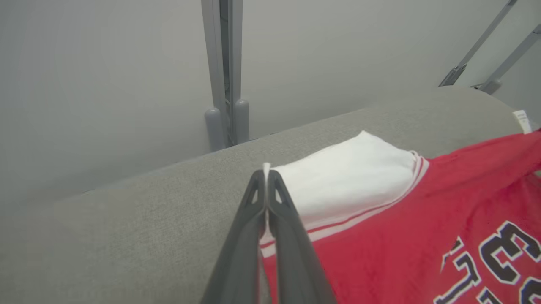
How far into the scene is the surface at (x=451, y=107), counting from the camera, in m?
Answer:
about 0.436 m
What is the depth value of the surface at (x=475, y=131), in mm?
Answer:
about 387 mm
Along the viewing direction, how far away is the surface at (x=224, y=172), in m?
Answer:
about 0.245 m
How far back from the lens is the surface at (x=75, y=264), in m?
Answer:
about 0.161 m
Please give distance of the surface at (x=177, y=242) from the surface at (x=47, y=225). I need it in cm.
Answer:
about 12.3 cm
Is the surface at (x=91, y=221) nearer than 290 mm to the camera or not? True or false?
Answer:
true
